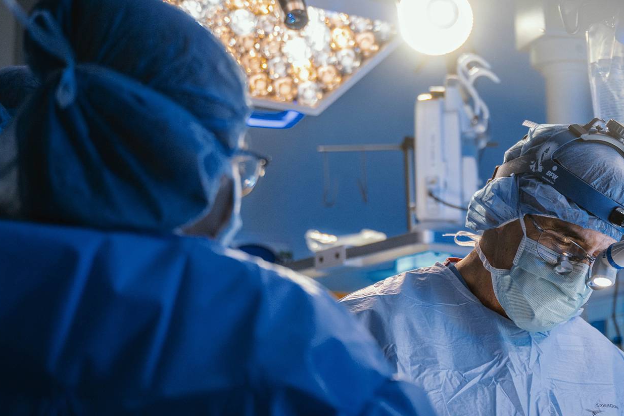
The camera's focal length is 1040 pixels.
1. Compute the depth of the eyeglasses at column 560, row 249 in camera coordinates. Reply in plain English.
The z-distance from the camera to the eyeglasses at column 560, row 249 is 1.44 m.
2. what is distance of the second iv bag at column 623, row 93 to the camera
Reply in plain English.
The range from the camera to the second iv bag at column 623, row 93 is 1.62 m.
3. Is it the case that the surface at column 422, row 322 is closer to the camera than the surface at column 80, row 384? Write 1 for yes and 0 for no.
0
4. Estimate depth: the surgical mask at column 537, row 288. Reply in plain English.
The surgical mask at column 537, row 288 sits 1.44 m from the camera.
